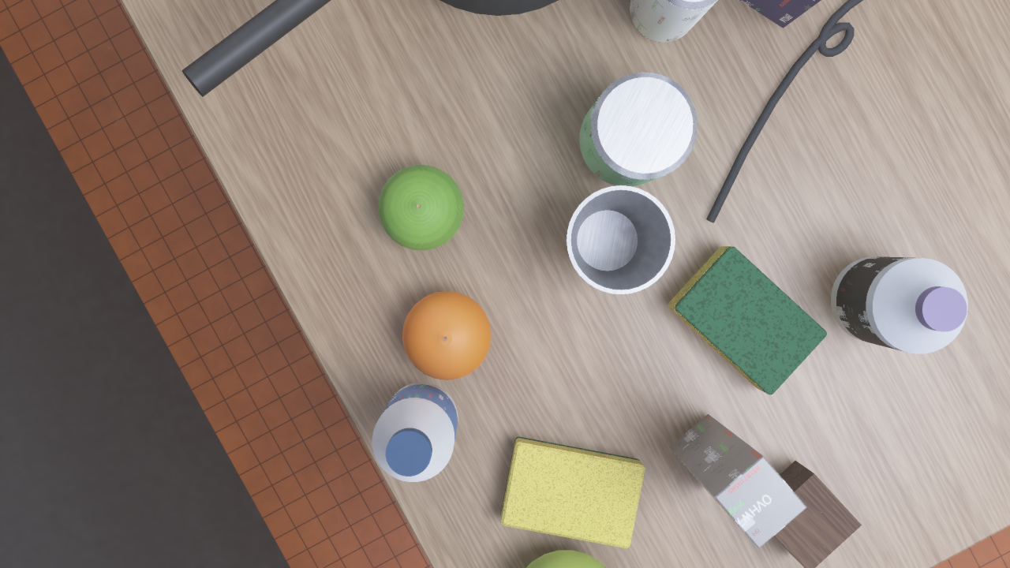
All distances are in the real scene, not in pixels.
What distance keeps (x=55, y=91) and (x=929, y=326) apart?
1285mm

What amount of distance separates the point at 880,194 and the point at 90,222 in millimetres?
1107

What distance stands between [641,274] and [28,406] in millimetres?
641

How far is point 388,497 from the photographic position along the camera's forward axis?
1.649 metres

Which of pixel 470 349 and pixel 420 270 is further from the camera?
pixel 420 270

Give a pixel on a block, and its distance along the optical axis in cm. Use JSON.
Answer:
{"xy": [815, 521], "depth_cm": 86.4}

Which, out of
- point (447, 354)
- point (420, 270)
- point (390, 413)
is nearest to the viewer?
point (390, 413)

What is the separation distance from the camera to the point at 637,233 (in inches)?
35.42

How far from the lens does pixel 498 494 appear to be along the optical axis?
2.995 ft

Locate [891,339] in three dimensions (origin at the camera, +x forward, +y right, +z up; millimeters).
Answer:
(811, 271, -39)

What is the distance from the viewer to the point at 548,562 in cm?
86.4

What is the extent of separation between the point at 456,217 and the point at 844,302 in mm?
301

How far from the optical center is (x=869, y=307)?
81.9 centimetres

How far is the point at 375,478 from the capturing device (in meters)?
1.648

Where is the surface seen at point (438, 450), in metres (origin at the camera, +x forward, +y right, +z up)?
(0.782, -0.045, -0.113)

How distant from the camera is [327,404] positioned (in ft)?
5.390

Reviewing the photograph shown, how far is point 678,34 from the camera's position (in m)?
0.869

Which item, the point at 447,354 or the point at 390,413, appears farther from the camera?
the point at 447,354
